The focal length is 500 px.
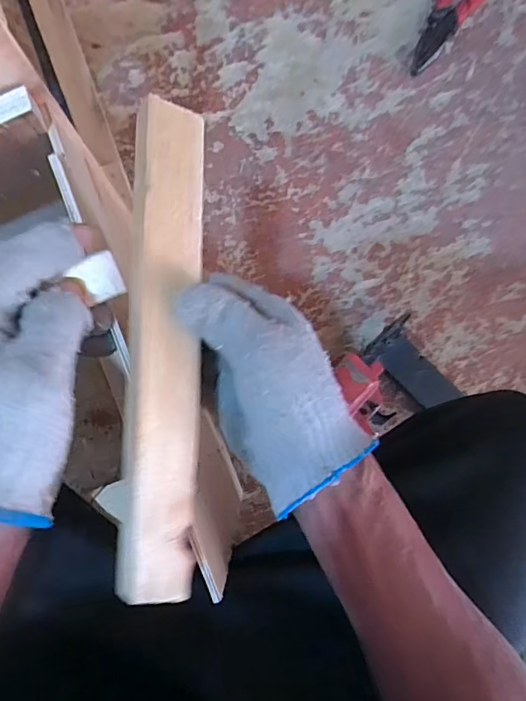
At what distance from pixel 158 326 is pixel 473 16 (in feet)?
2.106

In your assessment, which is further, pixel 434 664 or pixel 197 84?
pixel 197 84

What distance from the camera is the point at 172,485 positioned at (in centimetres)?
26.2

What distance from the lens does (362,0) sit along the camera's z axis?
0.695 m

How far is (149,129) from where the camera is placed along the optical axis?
0.984 feet

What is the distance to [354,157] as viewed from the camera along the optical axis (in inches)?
26.72

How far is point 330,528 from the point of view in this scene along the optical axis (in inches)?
11.06

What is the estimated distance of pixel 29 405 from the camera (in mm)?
225

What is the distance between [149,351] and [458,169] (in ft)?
1.821

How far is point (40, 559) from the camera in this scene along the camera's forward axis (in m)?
0.317

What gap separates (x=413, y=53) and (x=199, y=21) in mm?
262

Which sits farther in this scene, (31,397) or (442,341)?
(442,341)

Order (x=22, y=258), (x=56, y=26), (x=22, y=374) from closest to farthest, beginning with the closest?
(x=22, y=374), (x=22, y=258), (x=56, y=26)

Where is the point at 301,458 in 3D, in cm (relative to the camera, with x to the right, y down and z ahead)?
(2.0, 6.1, 26.9)

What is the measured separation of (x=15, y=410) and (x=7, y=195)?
20.8cm

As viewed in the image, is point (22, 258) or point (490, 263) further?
point (490, 263)

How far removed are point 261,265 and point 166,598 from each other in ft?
1.604

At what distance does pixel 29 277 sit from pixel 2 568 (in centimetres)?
15.3

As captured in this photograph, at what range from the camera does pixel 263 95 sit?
690 mm

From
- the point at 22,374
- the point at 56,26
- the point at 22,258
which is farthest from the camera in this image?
the point at 56,26

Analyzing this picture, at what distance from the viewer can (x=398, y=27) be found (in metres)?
0.695

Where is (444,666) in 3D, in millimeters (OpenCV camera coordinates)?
(100, 176, 256)

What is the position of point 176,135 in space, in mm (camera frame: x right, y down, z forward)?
(-50, -116, 308)
